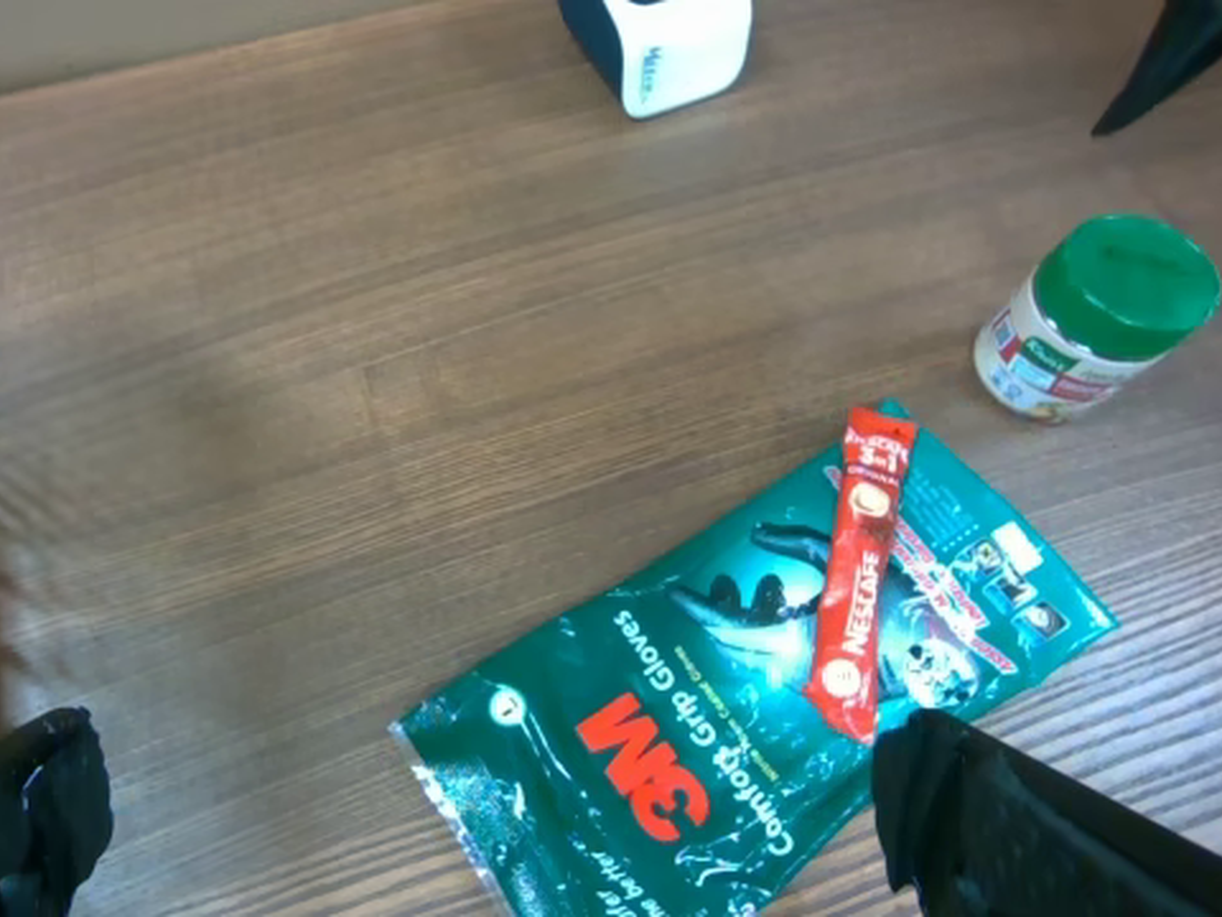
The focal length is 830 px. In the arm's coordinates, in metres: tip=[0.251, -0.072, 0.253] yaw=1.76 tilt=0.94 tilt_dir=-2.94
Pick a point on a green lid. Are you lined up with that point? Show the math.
Green lid: at (1126, 281)
Going straight down, the gripper lands at: (505, 848)
Gap right in the picture ~ 0.261 m
Gap up in the picture ~ 0.215 m
Picture right, in the arm's axes = (cos(yaw), sin(yaw)) = (cos(1.76), sin(1.76)) = (-0.188, 0.982)
Picture up, in the arm's axes = (-sin(yaw), cos(yaw)) = (-0.982, -0.188)
Move = gap right * picture right + gap up * picture up = 0.261 * (-0.188, 0.982) + 0.215 * (-0.982, -0.188) = (-0.260, 0.216) m
Target = tip + move = (0.251, -0.072) + (-0.260, 0.216) = (-0.009, 0.144) m
Length of the move = sqrt((-0.260)**2 + 0.216**2) = 0.338 m
Lined up (within 0.02 m)? 0.338 >= 0.02, so no
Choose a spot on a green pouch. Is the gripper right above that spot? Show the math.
Green pouch: at (640, 775)
Going straight down, the gripper lands at: (505, 848)
Gap right in the picture ~ 0.053 m
Gap up in the picture ~ 0.028 m
Picture right, in the arm's axes = (cos(yaw), sin(yaw)) = (cos(1.76), sin(1.76)) = (-0.188, 0.982)
Picture up, in the arm's axes = (-sin(yaw), cos(yaw)) = (-0.982, -0.188)
Move = gap right * picture right + gap up * picture up = 0.053 * (-0.188, 0.982) + 0.028 * (-0.982, -0.188) = (-0.037, 0.047) m
Target = tip + move = (0.251, -0.072) + (-0.037, 0.047) = (0.214, -0.025) m
Length of the move = sqrt((-0.037)**2 + 0.047**2) = 0.060 m
Lined up (within 0.02 m)? 0.060 >= 0.02, so no
